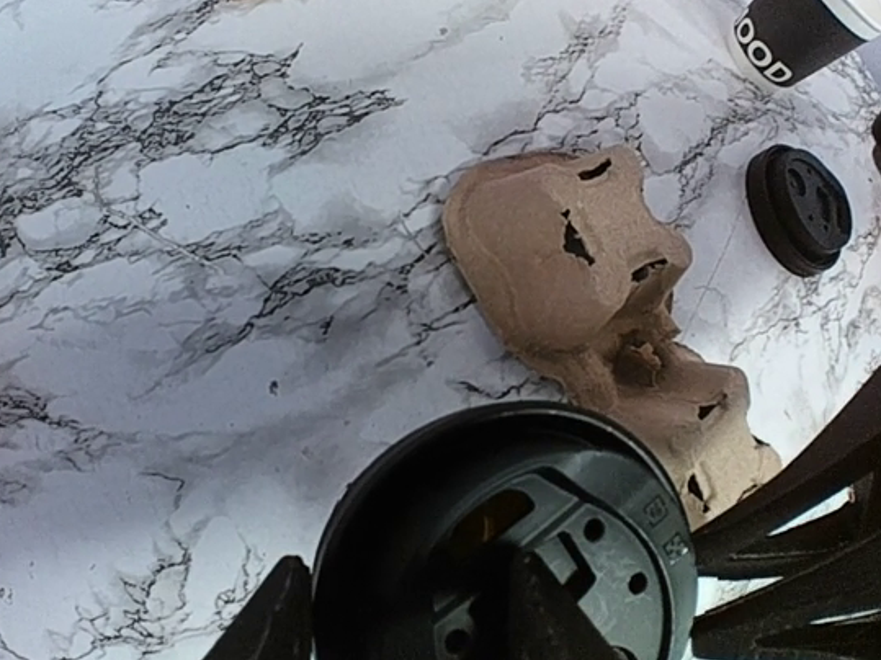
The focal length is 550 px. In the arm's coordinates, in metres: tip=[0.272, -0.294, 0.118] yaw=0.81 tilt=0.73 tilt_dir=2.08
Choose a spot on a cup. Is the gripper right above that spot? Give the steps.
Cup: at (821, 7)
Where the gripper would land: (409, 578)
Error right in the picture ≈ 0.282 m
Error up in the picture ≈ 0.260 m
Picture right, in the arm's axes = (cos(yaw), sin(yaw)) = (cos(0.81), sin(0.81)) = (0.689, 0.724)
Picture up, in the arm's axes = (-sin(yaw), cos(yaw)) = (-0.724, 0.689)
Move = error right × picture right + error up × picture up = 0.282 × (0.689, 0.724) + 0.260 × (-0.724, 0.689) = (0.006, 0.383) m
New position = tip + move = (0.272, -0.294) + (0.006, 0.383) = (0.278, 0.089) m
Distance to move = √(0.006² + 0.383²) = 0.383 m
Lined up (within 0.02 m)? 0.383 ≥ 0.02, so no
